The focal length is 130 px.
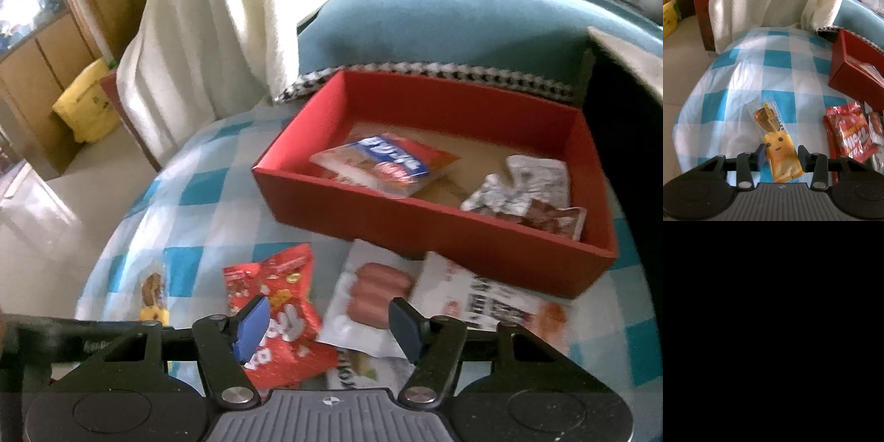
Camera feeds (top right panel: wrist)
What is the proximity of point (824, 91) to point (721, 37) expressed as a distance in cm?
34.8

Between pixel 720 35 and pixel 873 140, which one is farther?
pixel 720 35

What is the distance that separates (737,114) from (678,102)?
1.758 ft

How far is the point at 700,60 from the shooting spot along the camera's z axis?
634 mm

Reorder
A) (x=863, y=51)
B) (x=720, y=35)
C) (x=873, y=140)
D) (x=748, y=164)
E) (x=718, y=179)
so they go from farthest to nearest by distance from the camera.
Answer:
(x=720, y=35) > (x=863, y=51) > (x=873, y=140) > (x=748, y=164) > (x=718, y=179)

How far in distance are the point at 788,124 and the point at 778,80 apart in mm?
82

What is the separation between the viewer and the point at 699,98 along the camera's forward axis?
0.202m

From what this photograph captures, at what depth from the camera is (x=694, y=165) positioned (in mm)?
156

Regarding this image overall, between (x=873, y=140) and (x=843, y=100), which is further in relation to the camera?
(x=843, y=100)

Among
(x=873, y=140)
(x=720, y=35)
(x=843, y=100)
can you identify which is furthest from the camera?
(x=720, y=35)

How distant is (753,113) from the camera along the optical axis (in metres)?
0.185

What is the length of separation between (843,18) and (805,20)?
10.2cm

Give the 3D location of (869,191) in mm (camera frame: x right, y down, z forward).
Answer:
(48, 40, 40)

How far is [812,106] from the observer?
203 mm

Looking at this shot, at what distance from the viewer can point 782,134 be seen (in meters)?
0.152

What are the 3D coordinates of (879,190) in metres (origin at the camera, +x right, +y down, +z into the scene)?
(0.054, 0.041, 0.038)

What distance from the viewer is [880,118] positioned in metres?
0.201

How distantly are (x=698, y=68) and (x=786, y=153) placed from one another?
709mm

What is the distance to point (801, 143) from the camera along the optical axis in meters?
0.174

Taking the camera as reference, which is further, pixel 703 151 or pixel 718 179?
pixel 703 151

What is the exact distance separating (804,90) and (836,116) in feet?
0.235

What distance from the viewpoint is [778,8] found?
10.25 inches

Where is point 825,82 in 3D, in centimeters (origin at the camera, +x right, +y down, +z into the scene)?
(10.3, -5.6, 23.1)
